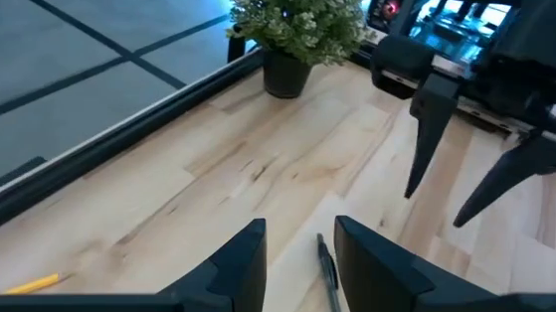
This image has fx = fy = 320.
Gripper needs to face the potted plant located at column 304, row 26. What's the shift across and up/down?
Relative to where the gripper currently aims, the potted plant located at column 304, row 26 lies 0.029m to the right and 0.091m up.
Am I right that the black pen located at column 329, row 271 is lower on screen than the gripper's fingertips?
Yes.
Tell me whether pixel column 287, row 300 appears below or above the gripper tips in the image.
Pixel column 287, row 300 appears below the gripper tips in the image.
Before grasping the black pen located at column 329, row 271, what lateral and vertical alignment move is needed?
To line the gripper up with the black pen located at column 329, row 271, it should move 0.050m to the right and 0.146m down.
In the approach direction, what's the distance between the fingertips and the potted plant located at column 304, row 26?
Measured along the approach axis, the fingertips are short of the potted plant located at column 304, row 26 by 0.313m.
